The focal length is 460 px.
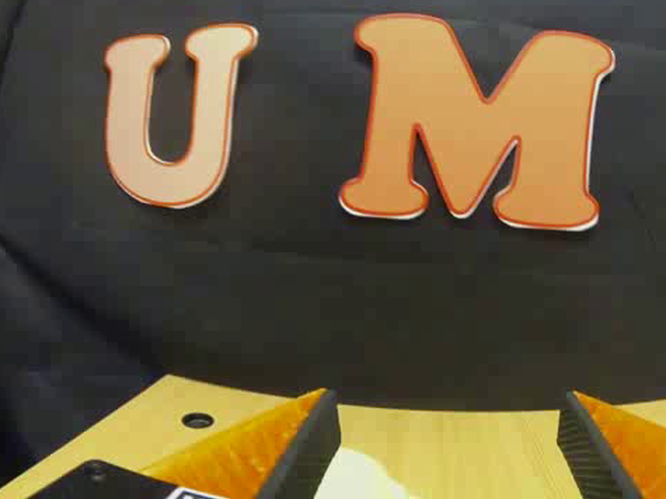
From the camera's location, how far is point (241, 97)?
0.635 meters

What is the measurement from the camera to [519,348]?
2.061ft

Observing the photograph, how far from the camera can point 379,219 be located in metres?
0.636

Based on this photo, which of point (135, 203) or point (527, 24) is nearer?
point (527, 24)

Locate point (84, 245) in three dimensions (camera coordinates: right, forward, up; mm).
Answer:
(-477, 760, -6)

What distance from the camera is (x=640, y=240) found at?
556mm

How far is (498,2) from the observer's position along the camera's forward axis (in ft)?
1.706

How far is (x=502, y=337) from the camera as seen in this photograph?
632mm

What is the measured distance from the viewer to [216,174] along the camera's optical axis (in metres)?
0.666

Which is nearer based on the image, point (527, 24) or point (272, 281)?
point (527, 24)

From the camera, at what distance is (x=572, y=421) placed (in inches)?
4.80

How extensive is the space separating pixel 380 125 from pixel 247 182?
222 millimetres

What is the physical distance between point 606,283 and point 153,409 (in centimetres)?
78.4

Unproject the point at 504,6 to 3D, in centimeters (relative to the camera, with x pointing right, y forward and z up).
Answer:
(22.7, 52.0, 39.7)

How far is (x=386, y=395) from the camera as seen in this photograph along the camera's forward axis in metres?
0.709

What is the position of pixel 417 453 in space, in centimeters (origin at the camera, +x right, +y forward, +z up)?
(10.2, 58.8, -34.1)

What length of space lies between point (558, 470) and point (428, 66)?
2.215 ft

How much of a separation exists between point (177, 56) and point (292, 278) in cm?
44.5

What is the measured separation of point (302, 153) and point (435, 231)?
0.231 m

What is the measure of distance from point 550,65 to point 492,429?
0.643 m

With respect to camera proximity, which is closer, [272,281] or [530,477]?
[530,477]
